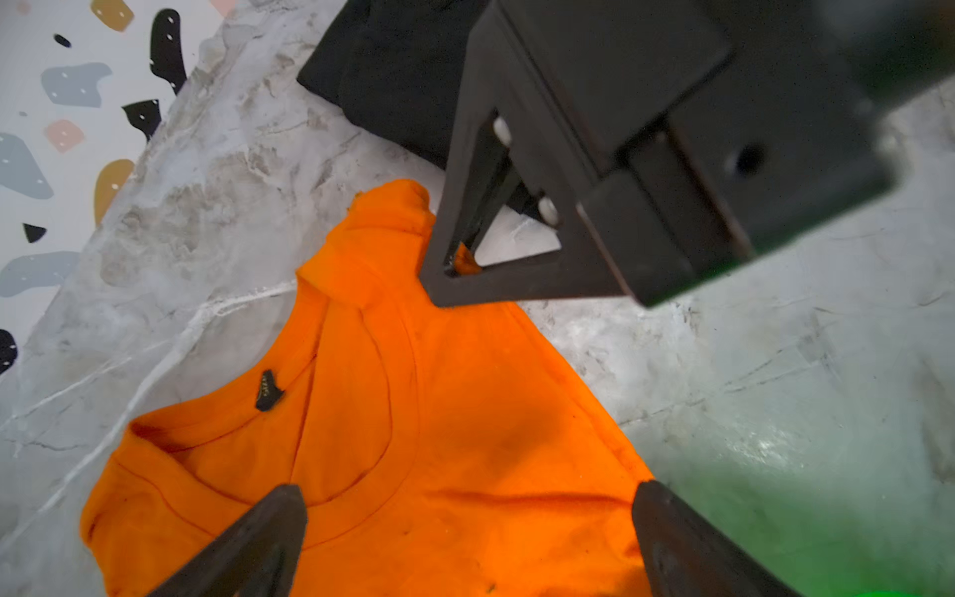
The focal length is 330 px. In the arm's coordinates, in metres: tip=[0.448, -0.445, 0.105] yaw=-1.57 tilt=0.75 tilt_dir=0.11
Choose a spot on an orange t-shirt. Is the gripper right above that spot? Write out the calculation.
Orange t-shirt: pixel (465, 469)
Spot straight below the gripper: (487, 460)
Error right in the picture: about -0.011 m
Error up in the picture: about -0.003 m
Picture right, in the arm's axes = (cos(yaw), sin(yaw)) = (cos(-1.57), sin(-1.57)) = (0.001, -1.000)
Picture up, in the arm's axes = (-sin(yaw), cos(yaw)) = (1.000, 0.001)
Move = error right * picture right + error up * picture up = -0.011 * (0.001, -1.000) + (-0.003) * (1.000, 0.001) = (-0.003, 0.011) m
Goal = tip + move = (0.448, -0.445) + (-0.003, 0.011) = (0.445, -0.434) m
Distance to move = sqrt((-0.003)^2 + 0.011^2) = 0.011 m
Lined up (within 0.02 m)? 0.011 < 0.02, so yes
